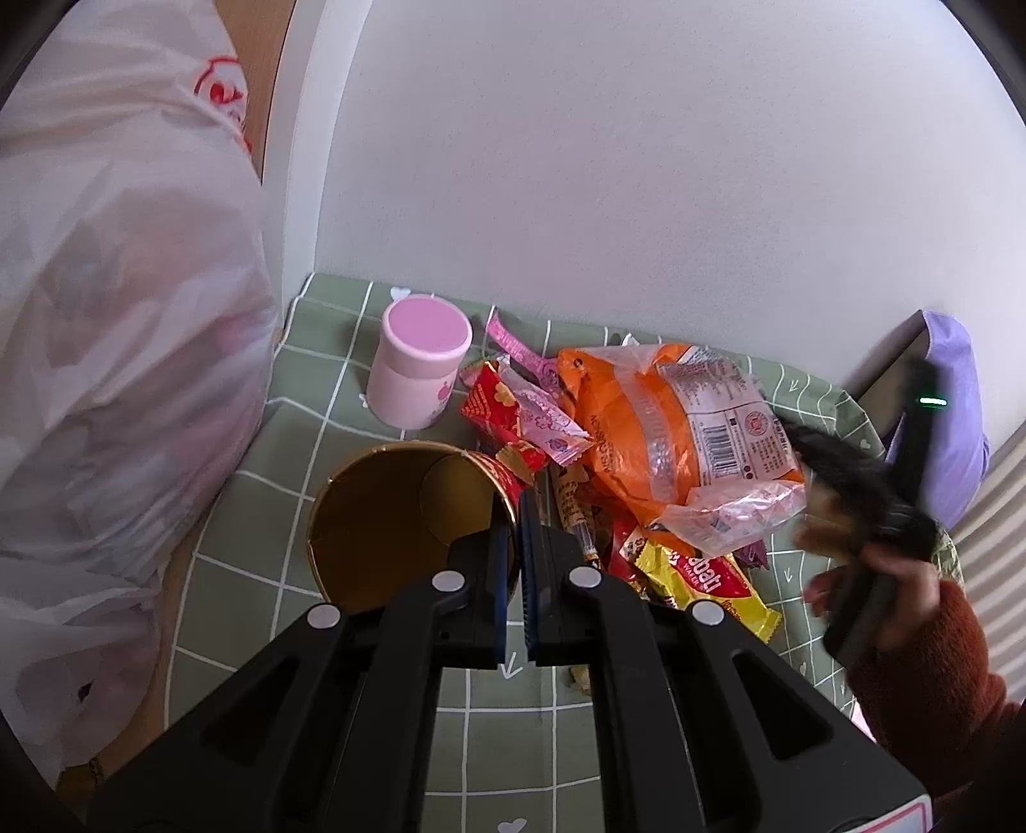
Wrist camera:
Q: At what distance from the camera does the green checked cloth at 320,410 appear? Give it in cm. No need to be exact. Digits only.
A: 22
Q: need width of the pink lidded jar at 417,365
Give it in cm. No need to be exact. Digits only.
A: 5
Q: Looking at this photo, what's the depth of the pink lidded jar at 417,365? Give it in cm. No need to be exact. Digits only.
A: 20
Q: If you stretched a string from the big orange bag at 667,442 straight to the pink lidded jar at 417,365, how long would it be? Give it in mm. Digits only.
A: 134
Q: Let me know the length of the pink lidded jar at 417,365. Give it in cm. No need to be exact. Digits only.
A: 8
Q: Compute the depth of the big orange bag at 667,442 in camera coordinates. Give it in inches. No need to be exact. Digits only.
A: 8
